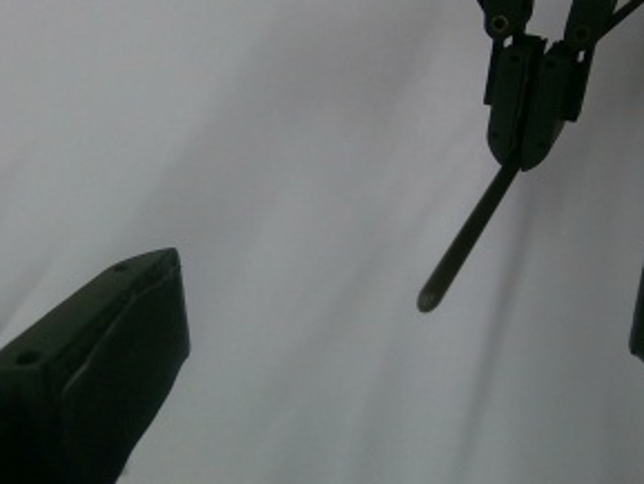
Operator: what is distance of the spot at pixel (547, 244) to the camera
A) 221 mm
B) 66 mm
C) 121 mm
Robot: A) 221 mm
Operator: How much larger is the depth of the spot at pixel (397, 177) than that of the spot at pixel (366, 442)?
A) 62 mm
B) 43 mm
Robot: A) 62 mm
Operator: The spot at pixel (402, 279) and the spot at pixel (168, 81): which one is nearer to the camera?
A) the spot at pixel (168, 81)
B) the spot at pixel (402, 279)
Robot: B) the spot at pixel (402, 279)
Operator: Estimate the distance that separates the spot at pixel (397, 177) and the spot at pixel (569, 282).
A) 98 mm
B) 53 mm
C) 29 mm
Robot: A) 98 mm
